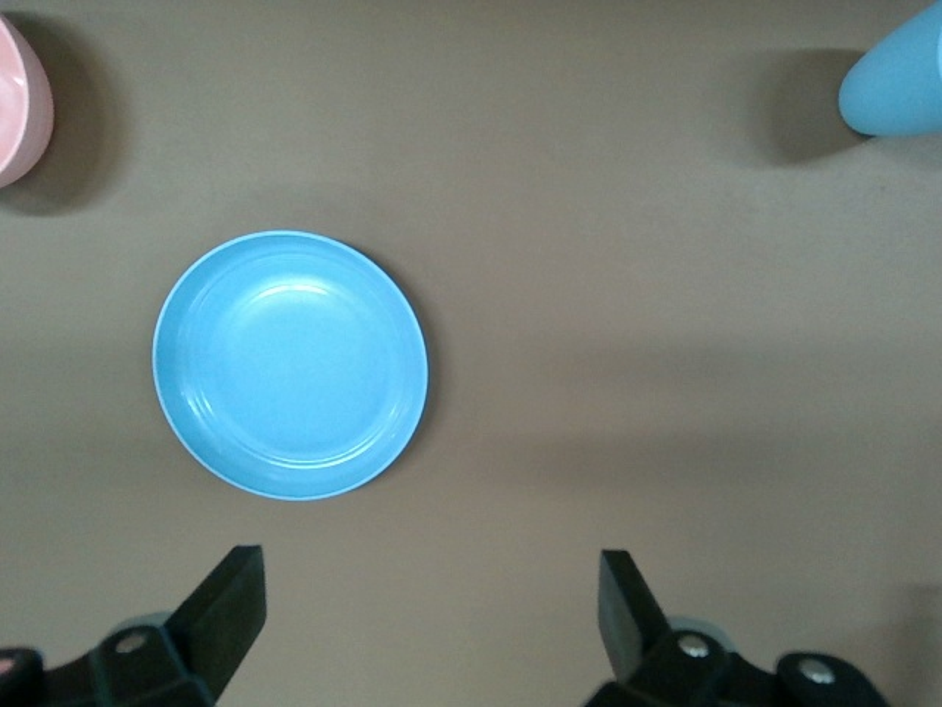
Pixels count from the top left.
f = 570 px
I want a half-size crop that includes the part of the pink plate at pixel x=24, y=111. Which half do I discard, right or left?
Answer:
Right.
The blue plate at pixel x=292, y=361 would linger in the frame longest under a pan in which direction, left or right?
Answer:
Left.
